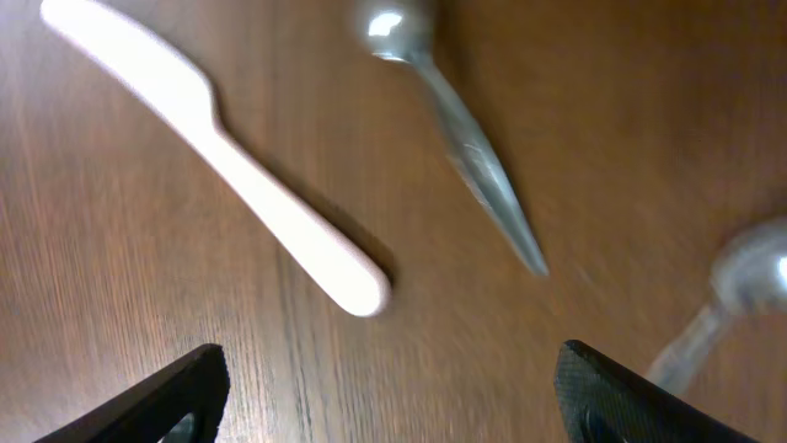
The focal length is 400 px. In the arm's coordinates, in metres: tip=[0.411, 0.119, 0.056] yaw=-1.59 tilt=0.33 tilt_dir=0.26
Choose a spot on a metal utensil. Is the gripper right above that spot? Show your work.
Metal utensil: pixel (397, 19)
Where the gripper would land: (408, 285)
Error right in the picture ≈ -0.005 m
Error up in the picture ≈ 0.100 m
Picture right, in the arm's axes = (cos(yaw), sin(yaw)) = (cos(-1.59), sin(-1.59)) = (-0.019, -1.000)
Picture up, in the arm's axes = (-sin(yaw), cos(yaw)) = (1.000, -0.019)
Move = error right × picture right + error up × picture up = -0.005 × (-0.019, -1.000) + 0.100 × (1.000, -0.019) = (0.100, 0.003) m
Goal = tip + move = (0.411, 0.119) + (0.100, 0.003) = (0.511, 0.122) m
Length of the move = √(0.100² + 0.003²) = 0.100 m
Lined up (within 0.02 m)? 0.100 ≥ 0.02, so no
